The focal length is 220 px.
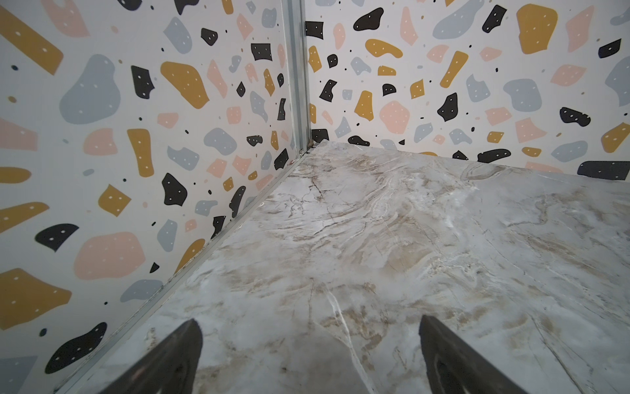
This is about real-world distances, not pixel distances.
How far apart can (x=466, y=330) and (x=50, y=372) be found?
1.260 ft

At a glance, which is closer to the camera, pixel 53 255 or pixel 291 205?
pixel 53 255

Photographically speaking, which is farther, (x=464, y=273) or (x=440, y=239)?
(x=440, y=239)

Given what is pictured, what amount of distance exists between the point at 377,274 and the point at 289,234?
0.12m

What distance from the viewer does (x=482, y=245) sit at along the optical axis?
0.843ft

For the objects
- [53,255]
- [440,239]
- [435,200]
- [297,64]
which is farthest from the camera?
[297,64]

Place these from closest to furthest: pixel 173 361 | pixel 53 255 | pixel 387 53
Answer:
1. pixel 173 361
2. pixel 53 255
3. pixel 387 53

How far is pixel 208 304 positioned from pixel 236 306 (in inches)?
1.16

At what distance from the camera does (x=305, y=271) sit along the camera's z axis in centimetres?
24.5

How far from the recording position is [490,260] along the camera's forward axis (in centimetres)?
24.1

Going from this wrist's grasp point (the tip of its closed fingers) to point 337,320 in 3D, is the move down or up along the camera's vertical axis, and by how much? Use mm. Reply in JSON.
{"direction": "down", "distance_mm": 47}

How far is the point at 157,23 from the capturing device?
239 millimetres

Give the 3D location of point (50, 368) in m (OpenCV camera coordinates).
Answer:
(-0.246, 0.143, 0.208)

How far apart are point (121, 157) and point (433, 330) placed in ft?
0.98

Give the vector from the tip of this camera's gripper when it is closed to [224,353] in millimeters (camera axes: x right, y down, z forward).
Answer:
(-73, 66, 94)

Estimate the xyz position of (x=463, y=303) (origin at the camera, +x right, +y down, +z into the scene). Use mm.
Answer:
(143, 85, 207)

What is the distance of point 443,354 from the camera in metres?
0.08

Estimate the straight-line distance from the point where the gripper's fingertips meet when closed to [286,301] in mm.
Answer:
133

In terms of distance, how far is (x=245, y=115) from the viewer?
1.233ft

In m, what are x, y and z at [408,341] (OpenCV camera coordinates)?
(0.083, 0.106, 0.186)

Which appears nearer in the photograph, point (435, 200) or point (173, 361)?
point (173, 361)

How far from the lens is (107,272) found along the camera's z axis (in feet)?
0.78

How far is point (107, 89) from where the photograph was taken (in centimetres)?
21.1

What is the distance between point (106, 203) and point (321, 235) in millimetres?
234

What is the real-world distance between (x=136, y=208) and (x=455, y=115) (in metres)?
0.51

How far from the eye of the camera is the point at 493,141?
0.40m

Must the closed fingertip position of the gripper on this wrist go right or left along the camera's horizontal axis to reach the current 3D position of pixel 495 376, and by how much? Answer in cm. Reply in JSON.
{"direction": "right", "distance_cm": 5.4}
